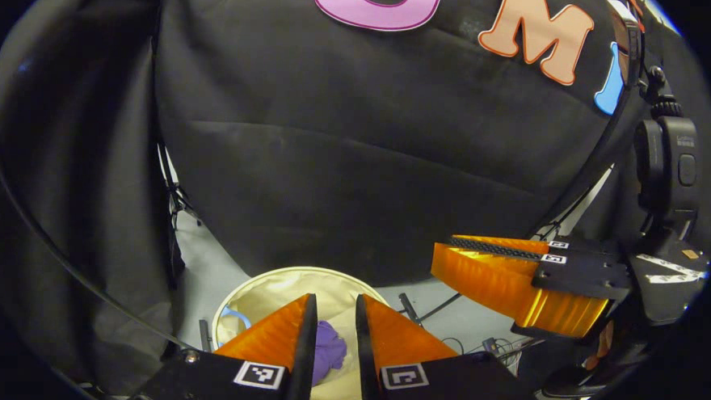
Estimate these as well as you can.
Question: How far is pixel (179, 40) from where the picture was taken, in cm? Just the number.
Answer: 31.2

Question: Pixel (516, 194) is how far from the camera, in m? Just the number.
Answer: 0.615

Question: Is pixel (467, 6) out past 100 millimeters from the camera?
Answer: Yes.

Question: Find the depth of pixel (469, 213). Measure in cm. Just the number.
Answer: 64.7

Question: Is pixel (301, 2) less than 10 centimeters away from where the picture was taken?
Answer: No.

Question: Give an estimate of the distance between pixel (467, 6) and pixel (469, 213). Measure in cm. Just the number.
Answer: 55.8

